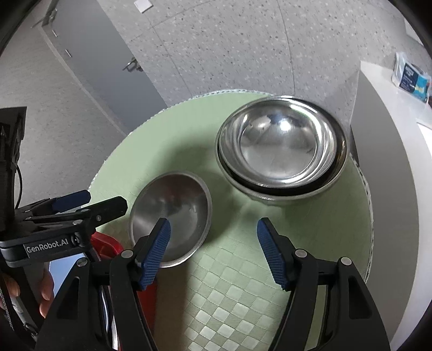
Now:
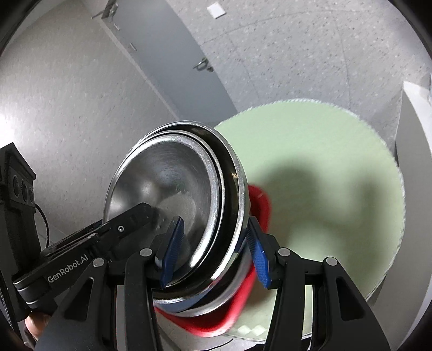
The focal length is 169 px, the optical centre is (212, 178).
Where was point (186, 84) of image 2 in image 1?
[119, 87]
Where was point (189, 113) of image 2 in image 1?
[126, 118]
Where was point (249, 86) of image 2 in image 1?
[179, 82]
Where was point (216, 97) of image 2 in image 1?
[148, 98]
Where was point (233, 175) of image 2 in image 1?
moved
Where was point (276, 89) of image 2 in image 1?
[208, 82]
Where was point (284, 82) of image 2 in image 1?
[216, 73]
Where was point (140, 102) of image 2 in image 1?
[76, 112]
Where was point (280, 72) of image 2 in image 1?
[212, 63]
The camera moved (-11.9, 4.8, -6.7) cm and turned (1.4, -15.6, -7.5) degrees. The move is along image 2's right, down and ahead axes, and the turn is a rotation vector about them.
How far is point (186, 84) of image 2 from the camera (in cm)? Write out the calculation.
Match in image 1: (119, 87)
Lens distortion: too large to triangulate
Depth ≈ 135.2 cm
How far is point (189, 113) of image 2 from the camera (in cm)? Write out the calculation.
Match in image 1: (126, 118)
Lens distortion: too large to triangulate
Depth ≈ 176.3 cm
